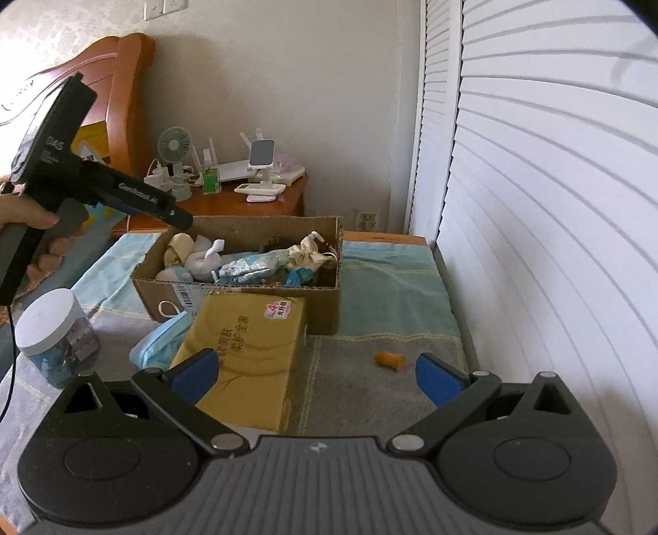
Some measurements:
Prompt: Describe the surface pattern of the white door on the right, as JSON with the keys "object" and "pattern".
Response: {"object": "white door", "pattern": "horizontal slats"}

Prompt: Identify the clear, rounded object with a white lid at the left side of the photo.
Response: It is a clear plastic jar.

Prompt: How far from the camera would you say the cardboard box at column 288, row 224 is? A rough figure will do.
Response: about 15 inches

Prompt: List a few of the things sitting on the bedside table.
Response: Small fan, green bottle, phone on a stand, router

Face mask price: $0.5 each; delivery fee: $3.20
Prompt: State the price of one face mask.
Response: One face mask costs $0.5.

